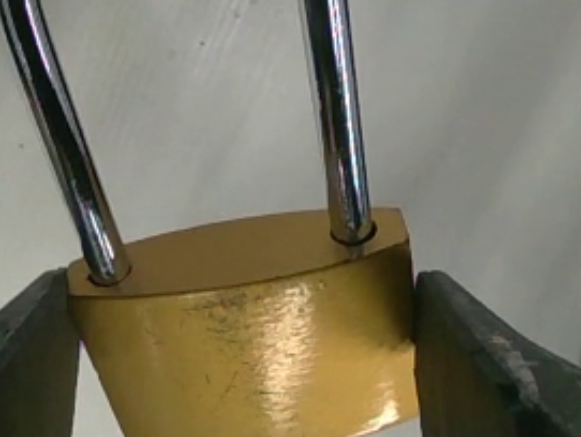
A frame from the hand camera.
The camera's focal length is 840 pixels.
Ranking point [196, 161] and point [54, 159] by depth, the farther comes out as point [196, 161].
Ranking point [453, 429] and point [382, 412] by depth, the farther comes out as point [382, 412].
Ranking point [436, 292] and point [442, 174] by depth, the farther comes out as point [442, 174].
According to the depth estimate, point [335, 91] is 0.120 metres from the camera.
